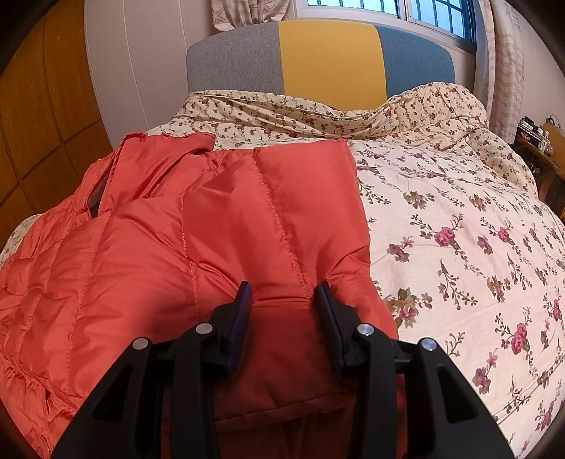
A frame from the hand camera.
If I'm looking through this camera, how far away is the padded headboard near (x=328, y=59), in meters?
It's roughly 0.56 m from the lens.

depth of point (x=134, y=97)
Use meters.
Maybe 0.90 m.

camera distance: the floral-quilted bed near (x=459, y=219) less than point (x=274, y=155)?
No

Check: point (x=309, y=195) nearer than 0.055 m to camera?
No

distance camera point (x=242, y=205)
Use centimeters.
12 cm.

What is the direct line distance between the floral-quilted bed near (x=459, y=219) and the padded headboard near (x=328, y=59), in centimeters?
Just about 72 cm.

